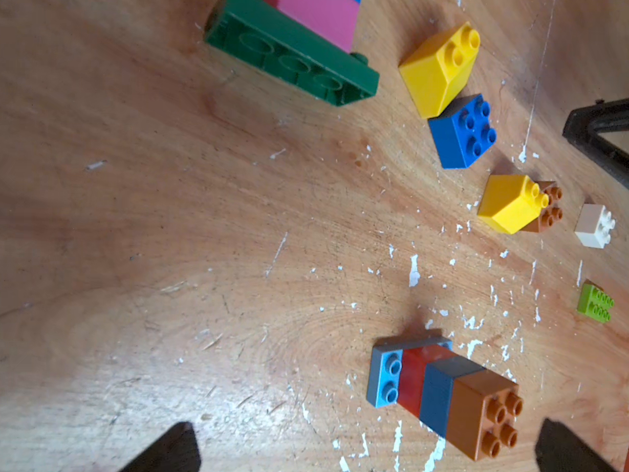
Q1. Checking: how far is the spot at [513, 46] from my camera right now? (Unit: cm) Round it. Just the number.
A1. 24

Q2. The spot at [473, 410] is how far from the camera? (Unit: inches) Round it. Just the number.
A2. 6

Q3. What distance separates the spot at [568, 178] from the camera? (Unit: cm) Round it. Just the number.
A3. 30

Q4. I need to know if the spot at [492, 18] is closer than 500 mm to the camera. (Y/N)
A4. Y

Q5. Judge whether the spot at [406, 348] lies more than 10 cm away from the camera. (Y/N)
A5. Y

